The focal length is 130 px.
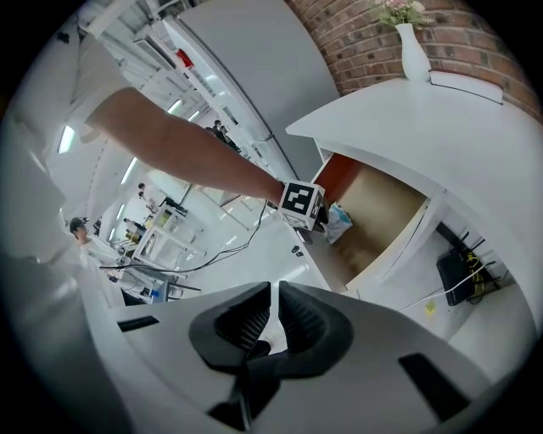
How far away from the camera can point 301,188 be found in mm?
221

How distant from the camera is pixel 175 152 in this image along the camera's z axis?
0.148 m

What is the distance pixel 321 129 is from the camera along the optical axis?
0.673 feet

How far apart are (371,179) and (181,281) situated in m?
2.514

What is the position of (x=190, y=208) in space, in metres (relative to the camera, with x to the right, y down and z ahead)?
(-2.415, -0.224, 3.328)

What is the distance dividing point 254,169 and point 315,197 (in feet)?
0.385

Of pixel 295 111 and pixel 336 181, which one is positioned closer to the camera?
pixel 336 181

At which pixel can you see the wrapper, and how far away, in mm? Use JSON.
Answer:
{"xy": [337, 221], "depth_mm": 378}

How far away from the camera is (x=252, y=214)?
1.577 metres

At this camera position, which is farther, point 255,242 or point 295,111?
point 255,242

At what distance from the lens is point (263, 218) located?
1.417 m

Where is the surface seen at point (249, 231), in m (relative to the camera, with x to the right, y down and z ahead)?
(-0.282, 0.172, 1.424)

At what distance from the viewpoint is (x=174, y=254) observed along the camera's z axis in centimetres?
234.9

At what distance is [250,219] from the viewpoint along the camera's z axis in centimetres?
153.8

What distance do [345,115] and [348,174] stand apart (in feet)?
0.808

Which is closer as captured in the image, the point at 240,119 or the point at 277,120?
the point at 277,120

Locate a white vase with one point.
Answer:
[413, 47]

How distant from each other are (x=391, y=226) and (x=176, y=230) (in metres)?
3.928

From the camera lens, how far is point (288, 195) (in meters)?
0.232
